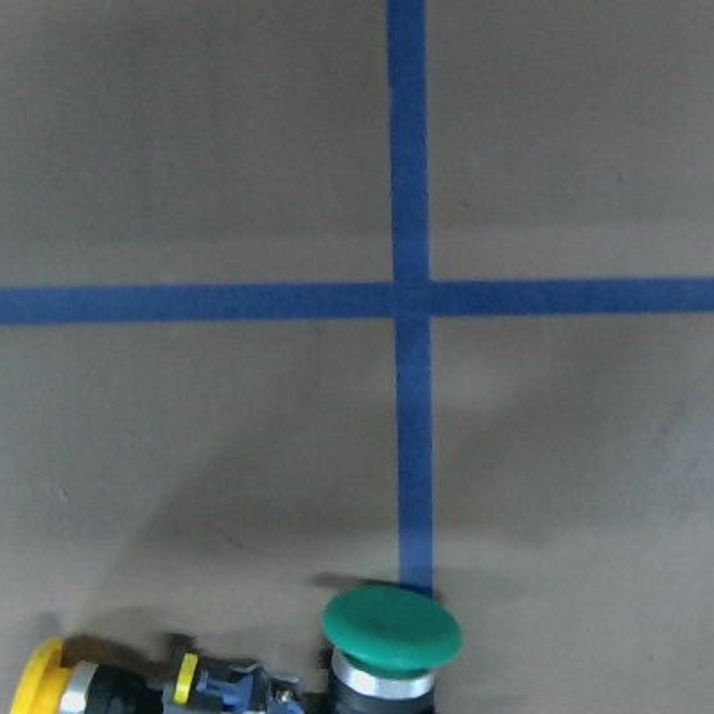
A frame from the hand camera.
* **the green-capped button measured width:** 3.6 cm.
